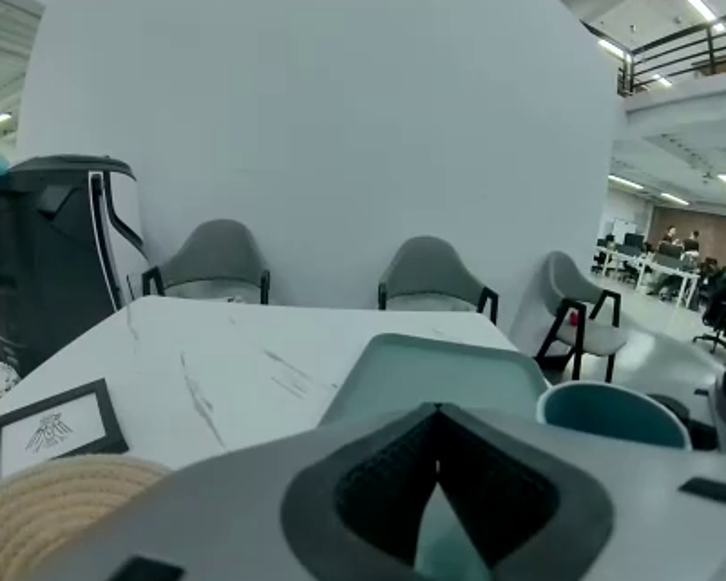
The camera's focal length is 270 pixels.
Question: Which is nearer to us in this shot, pixel 645,218 or pixel 386,131?
Answer: pixel 386,131

Question: For this image, is pixel 263,178 less than 55 centimeters away from the camera?
Answer: No.

Question: Checking: how far is pixel 200,386 from my camera right now, in centimetres?
Answer: 30.2

Question: So how far is pixel 453,29 from pixel 386,131, in centimetres?
Answer: 59.7

Question: Would pixel 453,29 be farther from the viewpoint than pixel 294,417?
Answer: Yes.

Question: Depth reading at pixel 573,140, in centimetres?
Answer: 101.0

